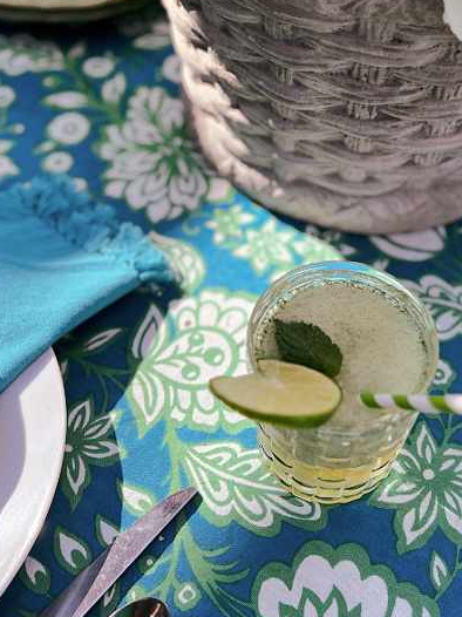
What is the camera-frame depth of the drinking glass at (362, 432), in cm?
49.6
